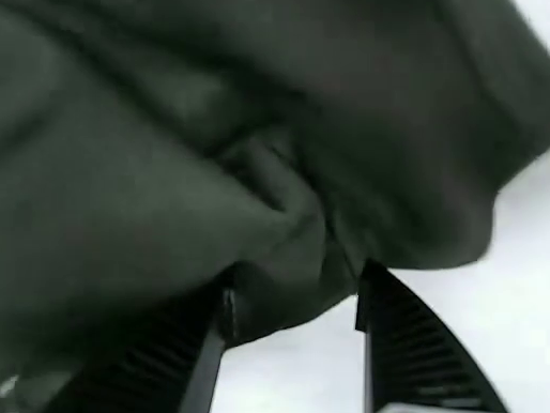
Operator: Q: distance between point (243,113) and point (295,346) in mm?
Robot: 94 millimetres or so.
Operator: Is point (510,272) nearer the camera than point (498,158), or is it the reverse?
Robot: Point (498,158), I think.
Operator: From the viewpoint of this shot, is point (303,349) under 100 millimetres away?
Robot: No
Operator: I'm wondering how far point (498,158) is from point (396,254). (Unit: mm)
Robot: About 40 millimetres.
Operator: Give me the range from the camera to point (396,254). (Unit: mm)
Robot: 150 millimetres from the camera.
